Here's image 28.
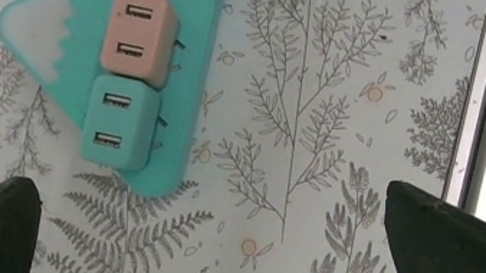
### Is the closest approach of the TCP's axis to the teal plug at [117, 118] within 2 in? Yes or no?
no

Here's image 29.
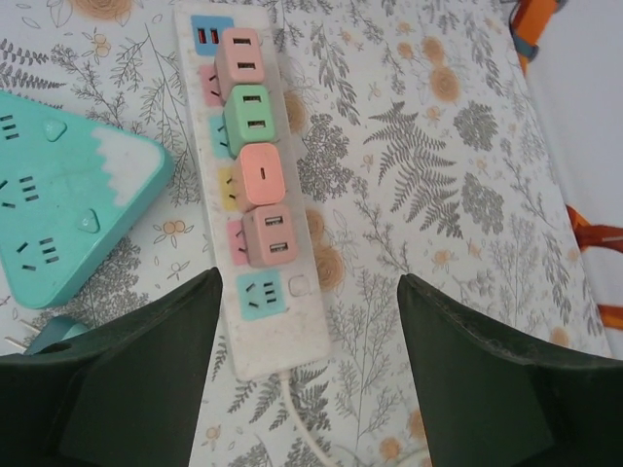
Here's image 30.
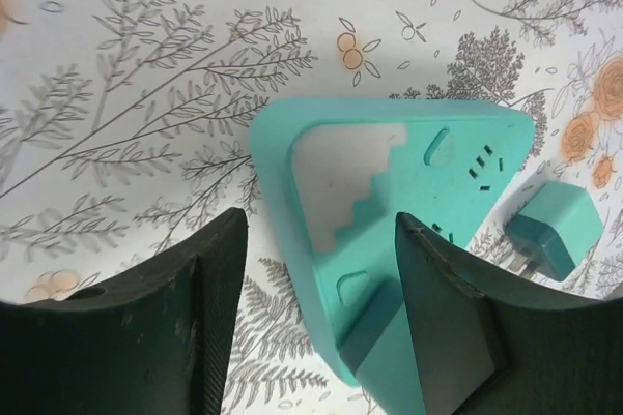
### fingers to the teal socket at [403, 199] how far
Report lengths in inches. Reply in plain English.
1.4 in in a straight line.

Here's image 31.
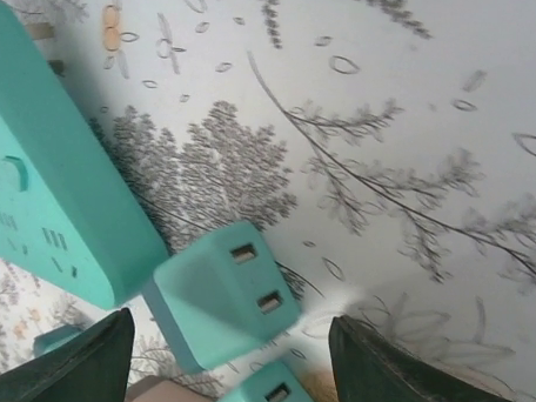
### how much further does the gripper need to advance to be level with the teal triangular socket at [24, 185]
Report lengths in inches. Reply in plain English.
2.3 in or so.

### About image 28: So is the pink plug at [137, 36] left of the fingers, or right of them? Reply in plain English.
Left, no doubt.

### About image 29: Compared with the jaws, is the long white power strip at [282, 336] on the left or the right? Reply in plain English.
That's left.

